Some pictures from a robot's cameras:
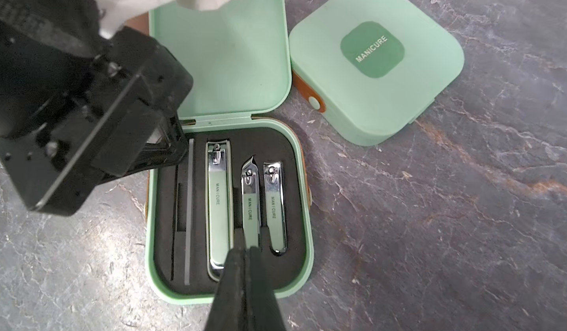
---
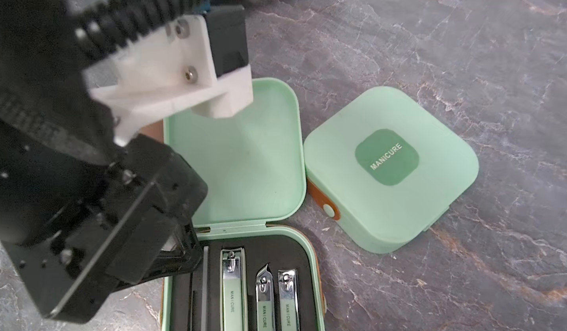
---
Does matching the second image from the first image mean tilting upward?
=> yes
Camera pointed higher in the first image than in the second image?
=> no
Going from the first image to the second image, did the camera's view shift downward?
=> no
